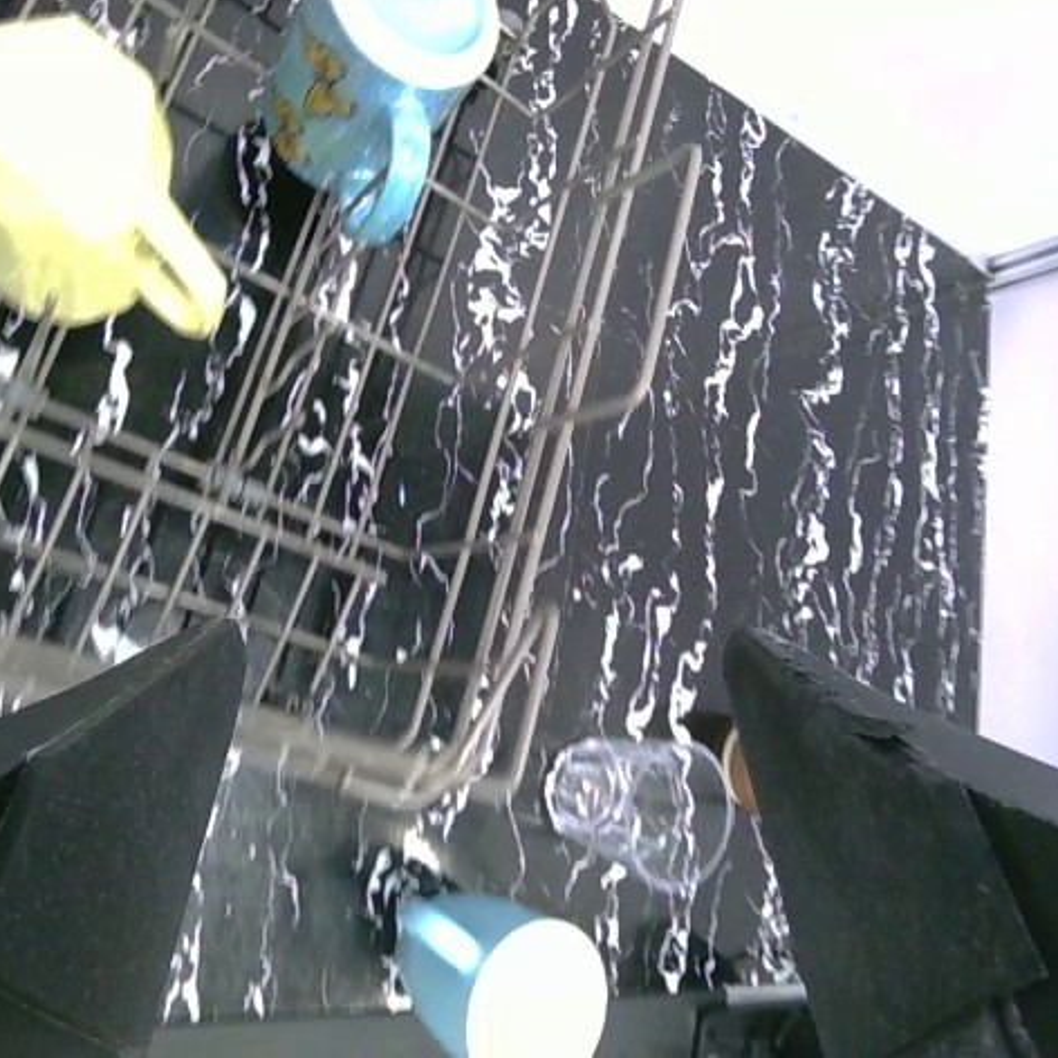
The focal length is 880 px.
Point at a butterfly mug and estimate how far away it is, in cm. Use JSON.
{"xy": [382, 59], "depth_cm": 37.2}
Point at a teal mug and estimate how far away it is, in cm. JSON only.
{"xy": [505, 980], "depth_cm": 41.7}
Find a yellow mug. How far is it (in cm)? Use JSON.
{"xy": [72, 227], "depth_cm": 31.8}
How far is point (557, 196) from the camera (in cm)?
61.6
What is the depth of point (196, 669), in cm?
12.5
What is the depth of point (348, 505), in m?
0.51
